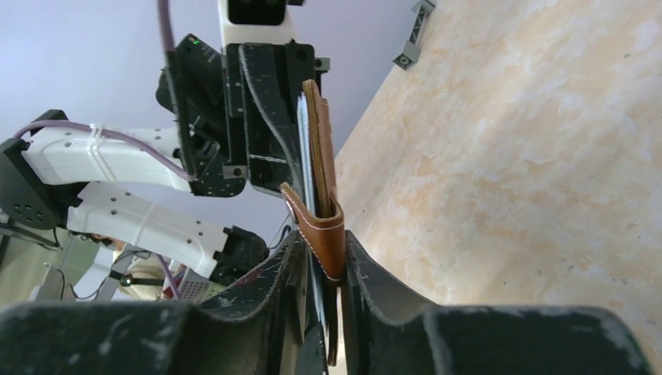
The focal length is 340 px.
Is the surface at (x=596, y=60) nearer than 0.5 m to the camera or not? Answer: yes
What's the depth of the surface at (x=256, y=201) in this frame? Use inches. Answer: 32.5 in
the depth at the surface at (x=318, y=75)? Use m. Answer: 0.269 m
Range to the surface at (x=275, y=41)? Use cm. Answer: 24.7 cm
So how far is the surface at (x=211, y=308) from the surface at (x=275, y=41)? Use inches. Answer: 8.9 in
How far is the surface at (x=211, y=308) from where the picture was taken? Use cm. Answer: 6.4 cm
